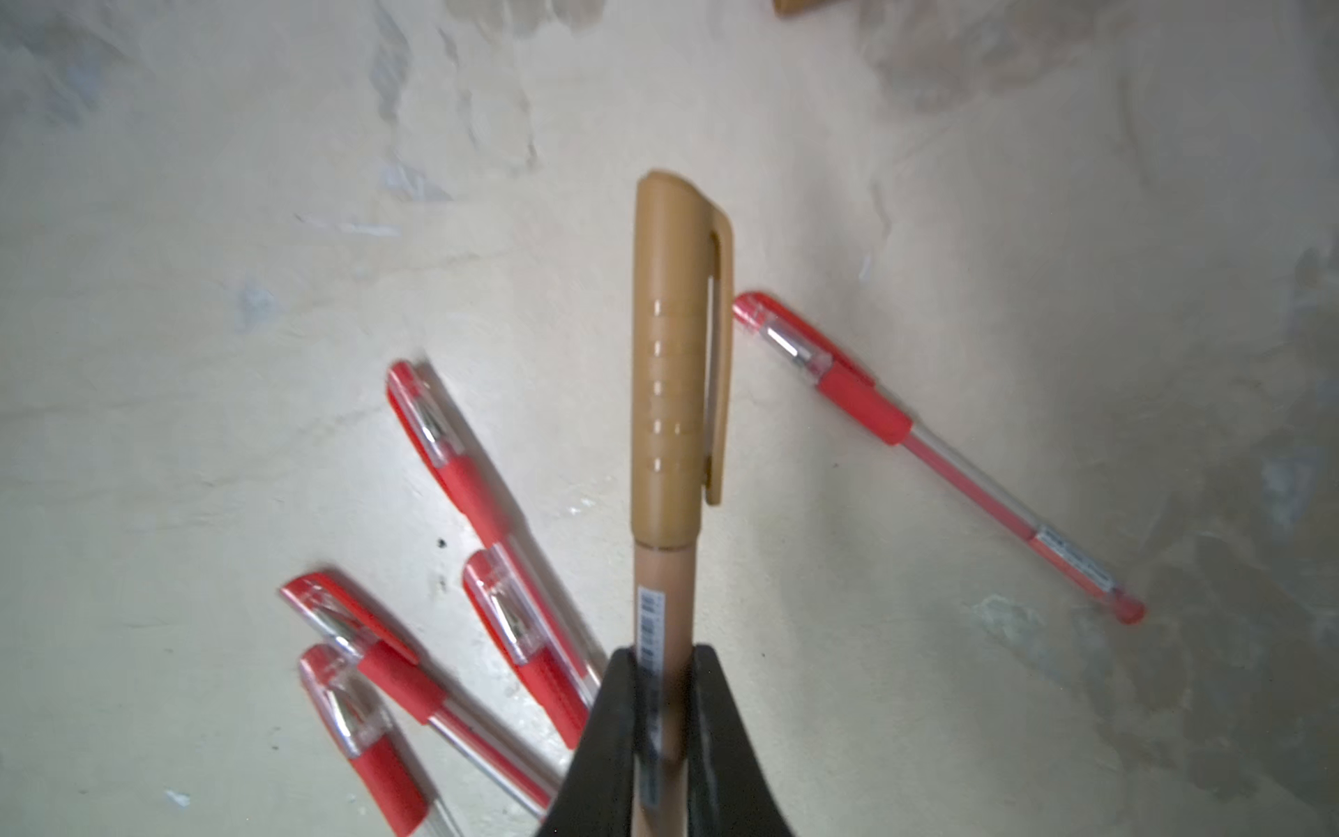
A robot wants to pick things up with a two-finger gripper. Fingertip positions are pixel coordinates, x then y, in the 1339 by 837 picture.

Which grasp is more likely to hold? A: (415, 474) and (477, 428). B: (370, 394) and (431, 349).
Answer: A

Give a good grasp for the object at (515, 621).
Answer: [[418, 526], [526, 457]]

